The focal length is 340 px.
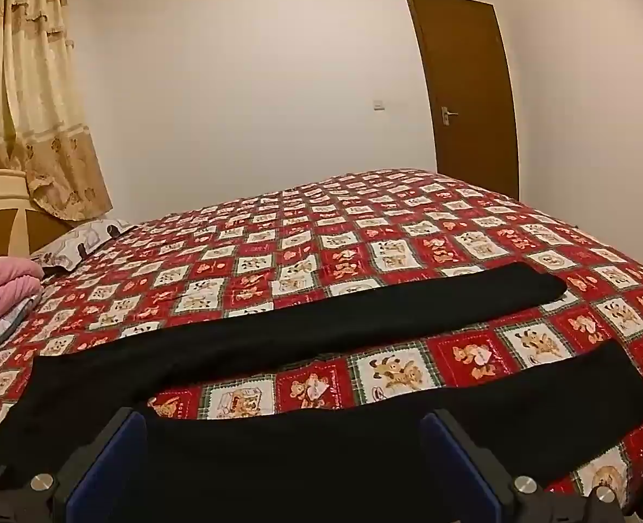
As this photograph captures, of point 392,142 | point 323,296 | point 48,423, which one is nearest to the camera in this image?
point 48,423

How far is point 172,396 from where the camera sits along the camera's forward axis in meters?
0.334

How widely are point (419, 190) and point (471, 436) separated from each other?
3.228ft

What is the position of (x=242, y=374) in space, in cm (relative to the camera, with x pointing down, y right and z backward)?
(13.1, -9.2, -36.6)

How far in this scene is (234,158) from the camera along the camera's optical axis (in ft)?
7.584

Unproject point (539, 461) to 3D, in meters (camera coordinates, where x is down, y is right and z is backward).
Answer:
(0.160, 0.200, -0.207)

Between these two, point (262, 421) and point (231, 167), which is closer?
point (262, 421)

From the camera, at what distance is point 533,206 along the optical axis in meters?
2.580

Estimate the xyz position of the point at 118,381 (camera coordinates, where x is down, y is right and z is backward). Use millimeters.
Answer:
(142, -251, -338)

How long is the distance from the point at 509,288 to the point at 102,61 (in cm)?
286.8

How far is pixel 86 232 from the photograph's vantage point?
1.138 meters

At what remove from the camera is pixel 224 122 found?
221.6 cm

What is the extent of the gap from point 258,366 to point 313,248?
1.262ft

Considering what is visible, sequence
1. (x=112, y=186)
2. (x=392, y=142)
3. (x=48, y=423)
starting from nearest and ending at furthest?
(x=48, y=423), (x=112, y=186), (x=392, y=142)

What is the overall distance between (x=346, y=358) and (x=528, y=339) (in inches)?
9.16

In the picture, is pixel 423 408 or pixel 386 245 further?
pixel 386 245

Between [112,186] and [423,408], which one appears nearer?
[423,408]

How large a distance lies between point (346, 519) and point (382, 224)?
68.6 cm

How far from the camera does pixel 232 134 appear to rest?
225.8 cm

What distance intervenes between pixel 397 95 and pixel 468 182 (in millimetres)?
931

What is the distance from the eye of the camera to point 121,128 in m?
2.052

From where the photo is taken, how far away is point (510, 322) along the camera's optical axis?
386 mm

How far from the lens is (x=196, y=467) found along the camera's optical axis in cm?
24.3
